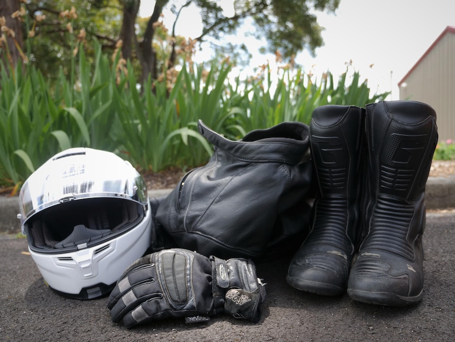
* **size winner the black riding boot located at x=395, y=204 or the black motorcycle glove located at x=186, y=288:** black riding boot
* **line length the boot sole located at x=383, y=298 to the black riding boot located at x=395, y=204 (centimetres):** 18.2
* **required jaw opening for the black riding boot located at x=395, y=204 (centimetres):** 8.9
* **estimated width of the black motorcycle glove located at x=186, y=288 (centimetres):** 11.0
